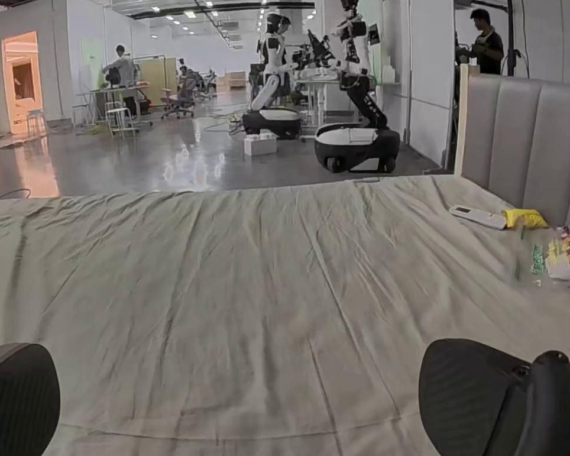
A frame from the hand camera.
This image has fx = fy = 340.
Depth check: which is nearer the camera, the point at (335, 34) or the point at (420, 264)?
The point at (420, 264)

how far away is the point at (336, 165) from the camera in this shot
Around 272.3 centimetres

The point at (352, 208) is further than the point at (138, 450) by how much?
Around 58.2 centimetres

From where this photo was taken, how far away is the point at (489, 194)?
Around 89.7 centimetres

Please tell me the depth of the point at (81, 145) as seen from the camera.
Around 434.9 centimetres

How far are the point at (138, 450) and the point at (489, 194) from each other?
Around 102.8 centimetres

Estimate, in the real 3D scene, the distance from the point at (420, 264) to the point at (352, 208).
Around 28.8 centimetres

